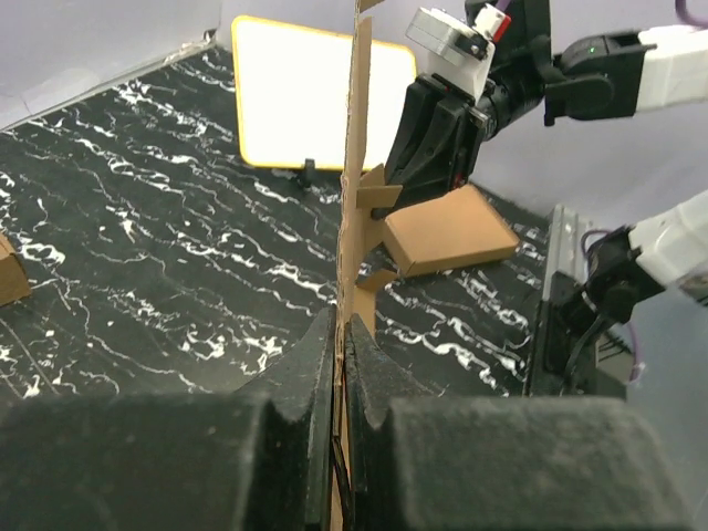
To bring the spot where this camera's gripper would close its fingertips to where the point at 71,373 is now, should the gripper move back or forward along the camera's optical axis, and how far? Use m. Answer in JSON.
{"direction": "forward", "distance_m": 0.222}

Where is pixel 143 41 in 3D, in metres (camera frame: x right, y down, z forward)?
(-0.333, -0.373, 0.705)

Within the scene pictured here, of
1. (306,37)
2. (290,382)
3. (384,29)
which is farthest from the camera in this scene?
(384,29)

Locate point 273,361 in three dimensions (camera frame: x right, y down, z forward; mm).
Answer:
(-73, 93, 436)

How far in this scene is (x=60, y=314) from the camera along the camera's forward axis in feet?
1.318

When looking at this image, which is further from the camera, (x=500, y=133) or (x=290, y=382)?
(x=500, y=133)

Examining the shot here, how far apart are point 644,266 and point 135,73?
2.513ft

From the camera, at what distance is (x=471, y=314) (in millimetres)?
561

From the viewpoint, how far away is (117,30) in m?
0.648

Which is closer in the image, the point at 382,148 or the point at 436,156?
the point at 436,156

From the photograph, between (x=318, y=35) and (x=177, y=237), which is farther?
(x=318, y=35)

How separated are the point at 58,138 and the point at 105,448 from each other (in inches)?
25.48

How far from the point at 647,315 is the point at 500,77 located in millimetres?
500

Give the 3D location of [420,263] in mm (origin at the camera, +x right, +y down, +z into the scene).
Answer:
(96, -6, 558)

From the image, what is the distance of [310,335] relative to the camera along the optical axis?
0.119 meters

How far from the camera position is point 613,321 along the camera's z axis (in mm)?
535

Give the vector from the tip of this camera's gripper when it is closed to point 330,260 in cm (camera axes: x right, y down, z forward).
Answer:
(-1.8, -2.9, 40.0)

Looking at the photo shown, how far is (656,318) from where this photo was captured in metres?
0.679

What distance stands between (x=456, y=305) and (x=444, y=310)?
22 mm

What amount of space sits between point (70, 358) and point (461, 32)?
42.0 centimetres

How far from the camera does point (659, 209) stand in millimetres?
741

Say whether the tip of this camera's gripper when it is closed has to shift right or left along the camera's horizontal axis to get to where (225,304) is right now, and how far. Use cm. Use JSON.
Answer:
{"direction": "left", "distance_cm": 12.7}

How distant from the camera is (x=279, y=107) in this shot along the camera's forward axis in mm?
601

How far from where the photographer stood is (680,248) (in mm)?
454

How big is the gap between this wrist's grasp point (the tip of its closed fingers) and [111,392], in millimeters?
312

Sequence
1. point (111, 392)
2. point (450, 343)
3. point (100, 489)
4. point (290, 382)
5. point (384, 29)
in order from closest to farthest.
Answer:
point (100, 489)
point (290, 382)
point (111, 392)
point (450, 343)
point (384, 29)

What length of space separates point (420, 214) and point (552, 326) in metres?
0.235
